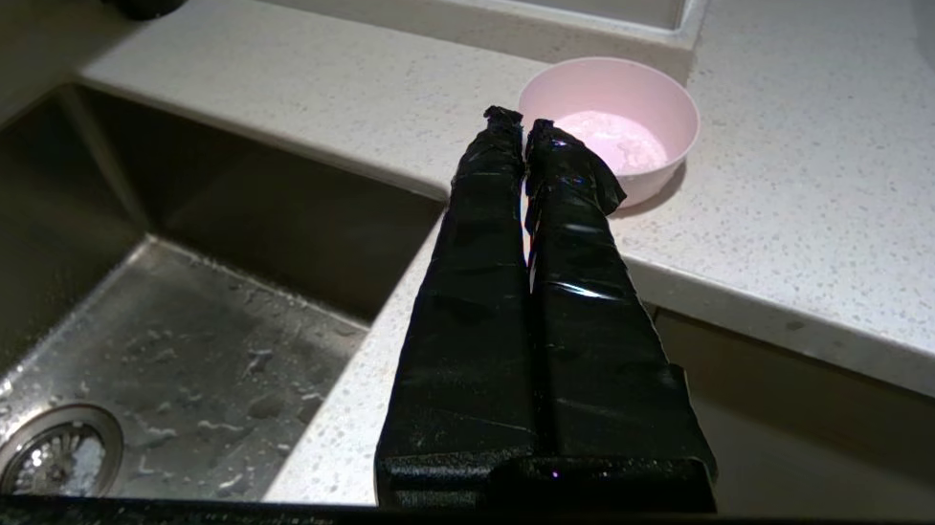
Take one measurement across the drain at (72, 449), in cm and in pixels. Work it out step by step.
Real size ≈ 11.0 cm
Edge pixels: (0, 448), (121, 451)
Size in pixels = √((121 − 0)² + (451 − 448)²) = 121 px
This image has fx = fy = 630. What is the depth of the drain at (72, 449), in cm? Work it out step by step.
Depth = focal length × real size / size in pixels = 630 × 11.0 / 121 = 57.3 cm
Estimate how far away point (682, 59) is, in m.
0.479
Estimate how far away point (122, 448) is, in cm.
54.0
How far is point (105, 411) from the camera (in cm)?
56.6
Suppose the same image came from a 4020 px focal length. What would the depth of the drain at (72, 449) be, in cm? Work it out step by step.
Depth = focal length × real size / size in pixels = 4020 × 11.0 / 121 = 365.5 cm
